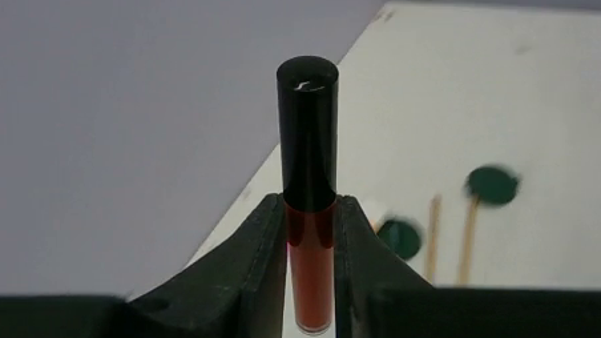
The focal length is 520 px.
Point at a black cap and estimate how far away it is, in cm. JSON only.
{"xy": [306, 77], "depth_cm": 10.9}
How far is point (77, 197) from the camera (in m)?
0.463
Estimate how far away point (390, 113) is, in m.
0.688
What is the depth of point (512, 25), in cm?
75.7
